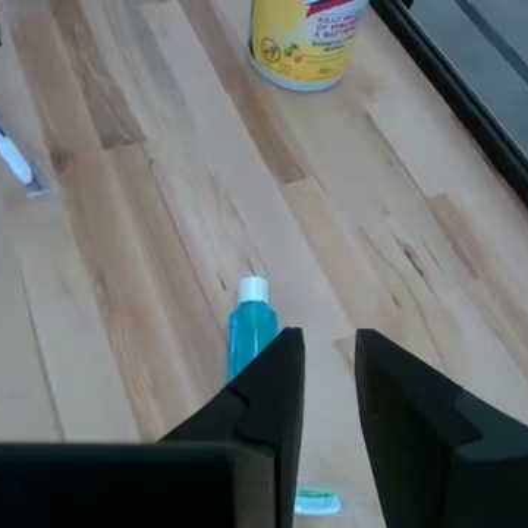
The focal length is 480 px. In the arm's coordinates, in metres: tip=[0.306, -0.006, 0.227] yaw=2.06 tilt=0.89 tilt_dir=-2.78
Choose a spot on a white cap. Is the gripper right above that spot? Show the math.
White cap: at (253, 291)
Spot straight below the gripper: (244, 472)
Offset right in the image ≈ -0.002 m
Offset up in the image ≈ 0.122 m
Image right, in the arm's axes = (cos(yaw), sin(yaw)) = (cos(2.06), sin(2.06)) = (-0.470, 0.883)
Image up, in the arm's axes = (-sin(yaw), cos(yaw)) = (-0.883, -0.470)
Move = offset right · image right + offset up · image up = -0.002 · (-0.470, 0.883) + 0.122 · (-0.883, -0.470) = (-0.107, -0.059) m
New position = tip + move = (0.306, -0.006) + (-0.107, -0.059) = (0.199, -0.065) m
Length of the move = √((-0.107)² + (-0.059)²) = 0.122 m
Lined up (within 0.02 m)? 0.122 ≥ 0.02, so no
